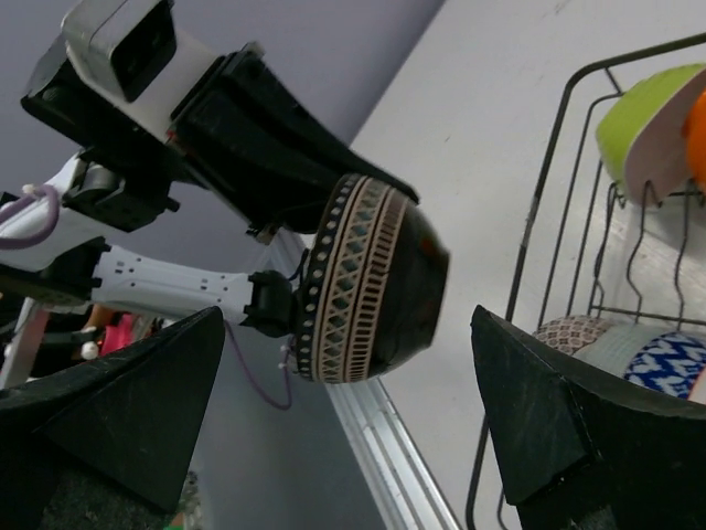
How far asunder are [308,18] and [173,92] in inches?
24.20

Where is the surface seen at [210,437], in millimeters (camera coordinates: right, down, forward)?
(-316, 365, 900)

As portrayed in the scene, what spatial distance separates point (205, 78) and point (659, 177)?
0.332 meters

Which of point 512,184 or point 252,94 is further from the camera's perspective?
point 512,184

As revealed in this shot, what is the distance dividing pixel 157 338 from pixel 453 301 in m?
0.464

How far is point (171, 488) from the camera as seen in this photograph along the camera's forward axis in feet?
0.363

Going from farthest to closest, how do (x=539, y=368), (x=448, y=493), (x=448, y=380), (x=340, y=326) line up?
(x=448, y=380), (x=448, y=493), (x=340, y=326), (x=539, y=368)

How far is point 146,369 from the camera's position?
98mm

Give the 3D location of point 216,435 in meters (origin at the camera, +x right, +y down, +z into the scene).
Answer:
(-0.296, 0.353, 0.883)

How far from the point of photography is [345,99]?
0.843m

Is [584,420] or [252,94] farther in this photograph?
[252,94]

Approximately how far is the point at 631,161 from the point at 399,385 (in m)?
0.374

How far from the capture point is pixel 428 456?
502 millimetres

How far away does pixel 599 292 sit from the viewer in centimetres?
41.5

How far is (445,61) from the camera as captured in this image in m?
0.700

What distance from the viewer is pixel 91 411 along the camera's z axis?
0.079 meters

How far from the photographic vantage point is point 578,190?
0.462 metres
